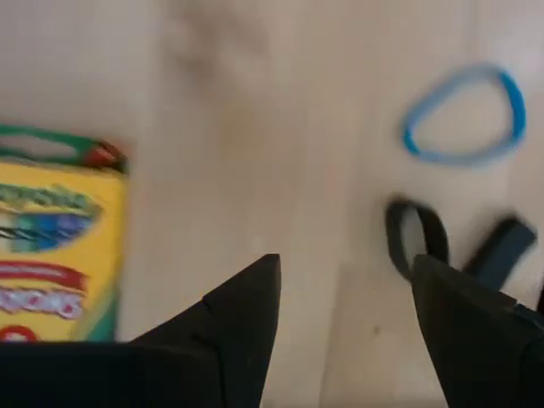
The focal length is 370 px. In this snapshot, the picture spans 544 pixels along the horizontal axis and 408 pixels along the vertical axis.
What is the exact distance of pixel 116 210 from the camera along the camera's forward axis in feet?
0.534

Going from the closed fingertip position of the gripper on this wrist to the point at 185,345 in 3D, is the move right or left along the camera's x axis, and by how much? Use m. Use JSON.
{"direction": "left", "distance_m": 0.035}

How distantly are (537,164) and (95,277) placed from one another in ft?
0.773

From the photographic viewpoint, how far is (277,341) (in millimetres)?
198

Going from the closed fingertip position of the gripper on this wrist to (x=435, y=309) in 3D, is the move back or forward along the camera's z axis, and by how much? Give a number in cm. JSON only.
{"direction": "back", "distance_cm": 2.3}

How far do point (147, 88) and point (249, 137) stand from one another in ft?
0.154

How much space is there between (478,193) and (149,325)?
187 millimetres

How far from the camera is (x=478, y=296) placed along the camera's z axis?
0.073 metres

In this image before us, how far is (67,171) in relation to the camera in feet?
0.514

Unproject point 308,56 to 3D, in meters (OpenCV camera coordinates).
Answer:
(0.017, -0.067, 0.165)

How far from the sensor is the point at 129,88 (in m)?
0.160

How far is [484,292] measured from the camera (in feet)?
0.244

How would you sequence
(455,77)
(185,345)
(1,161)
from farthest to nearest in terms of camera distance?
(455,77)
(1,161)
(185,345)

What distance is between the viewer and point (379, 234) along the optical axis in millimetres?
191

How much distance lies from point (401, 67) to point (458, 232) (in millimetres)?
96

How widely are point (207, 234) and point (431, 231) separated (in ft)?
0.383

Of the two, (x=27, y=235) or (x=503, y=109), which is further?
(x=503, y=109)

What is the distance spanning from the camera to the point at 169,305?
185mm

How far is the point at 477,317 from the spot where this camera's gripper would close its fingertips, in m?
0.044

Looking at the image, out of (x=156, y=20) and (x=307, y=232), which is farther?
(x=307, y=232)

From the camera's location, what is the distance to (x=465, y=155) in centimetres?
18.6

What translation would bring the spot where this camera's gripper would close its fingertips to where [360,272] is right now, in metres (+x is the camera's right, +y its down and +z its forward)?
(0.026, 0.017, 0.087)

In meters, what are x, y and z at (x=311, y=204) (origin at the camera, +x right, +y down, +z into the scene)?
(0.020, 0.000, 0.182)

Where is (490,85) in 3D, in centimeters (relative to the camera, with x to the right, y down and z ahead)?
(11.3, -6.1, 17.9)

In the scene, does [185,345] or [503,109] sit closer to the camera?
[185,345]

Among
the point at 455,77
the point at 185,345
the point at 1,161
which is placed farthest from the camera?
the point at 455,77
